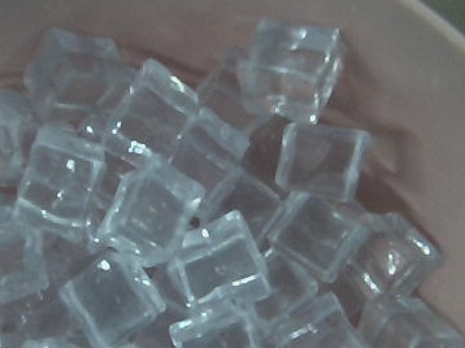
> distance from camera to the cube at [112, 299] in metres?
It's 0.173 m away.
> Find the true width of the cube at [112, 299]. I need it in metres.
Something like 0.023 m.
